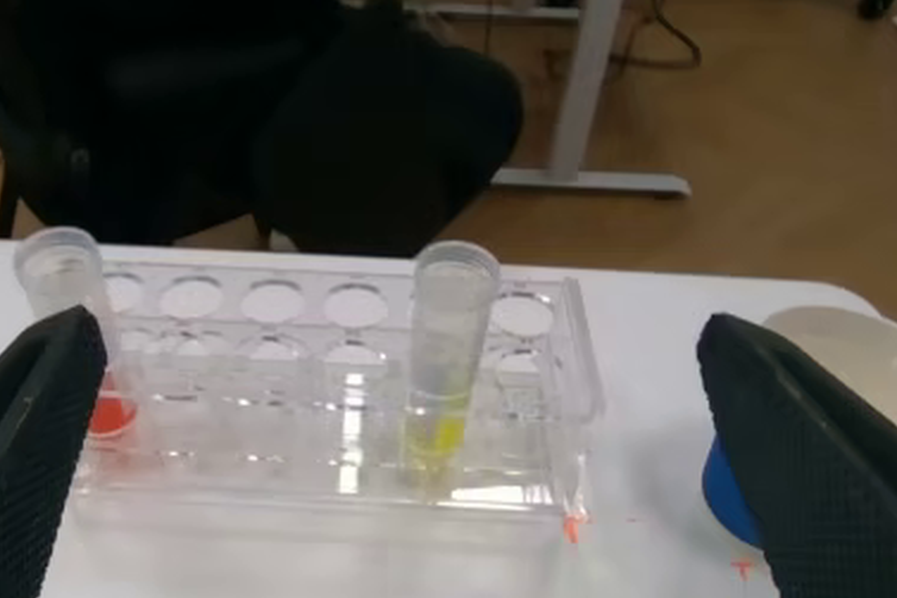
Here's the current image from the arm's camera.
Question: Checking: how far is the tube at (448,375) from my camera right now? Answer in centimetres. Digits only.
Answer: 30.4

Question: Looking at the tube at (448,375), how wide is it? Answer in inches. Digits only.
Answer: 1.0

